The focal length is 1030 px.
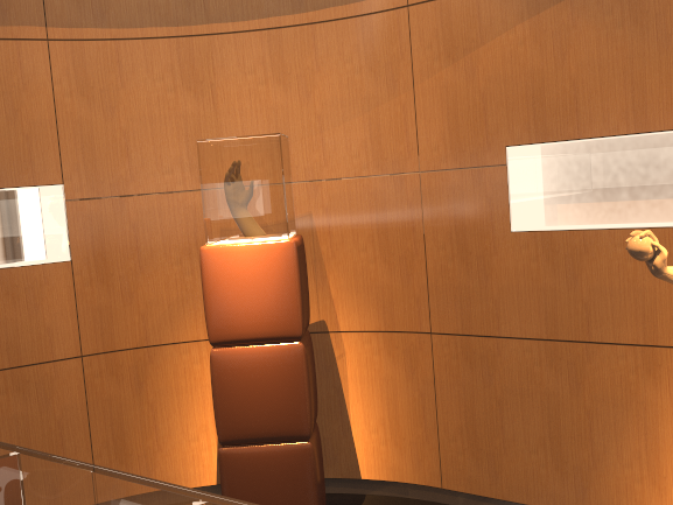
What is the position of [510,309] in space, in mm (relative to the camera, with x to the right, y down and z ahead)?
(840, 277, 4988)

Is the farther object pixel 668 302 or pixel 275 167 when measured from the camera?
pixel 275 167

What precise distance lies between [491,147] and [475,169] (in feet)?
0.47

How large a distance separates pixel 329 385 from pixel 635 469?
1.79 metres

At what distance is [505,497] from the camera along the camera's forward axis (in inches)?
202

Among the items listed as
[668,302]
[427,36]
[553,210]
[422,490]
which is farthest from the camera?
[422,490]

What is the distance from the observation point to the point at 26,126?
17.5 feet

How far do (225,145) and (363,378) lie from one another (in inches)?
61.1

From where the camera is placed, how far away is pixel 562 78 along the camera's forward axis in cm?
466

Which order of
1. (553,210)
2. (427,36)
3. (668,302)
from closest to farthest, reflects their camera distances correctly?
1. (668,302)
2. (553,210)
3. (427,36)

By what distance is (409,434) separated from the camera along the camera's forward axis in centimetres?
551

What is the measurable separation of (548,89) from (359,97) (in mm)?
1137

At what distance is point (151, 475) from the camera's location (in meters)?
5.71

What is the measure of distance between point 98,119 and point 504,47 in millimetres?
2177

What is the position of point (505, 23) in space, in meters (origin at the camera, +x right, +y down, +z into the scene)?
(0.79, -1.06, 4.85)

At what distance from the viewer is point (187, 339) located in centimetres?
575

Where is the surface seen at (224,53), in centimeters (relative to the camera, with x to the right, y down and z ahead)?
(-61, -108, 567)

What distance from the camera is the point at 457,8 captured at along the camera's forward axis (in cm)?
503

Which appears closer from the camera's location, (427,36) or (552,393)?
(552,393)

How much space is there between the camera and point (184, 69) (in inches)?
223

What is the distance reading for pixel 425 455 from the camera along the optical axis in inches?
215

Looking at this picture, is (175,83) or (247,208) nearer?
(247,208)

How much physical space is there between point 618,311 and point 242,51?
248 cm
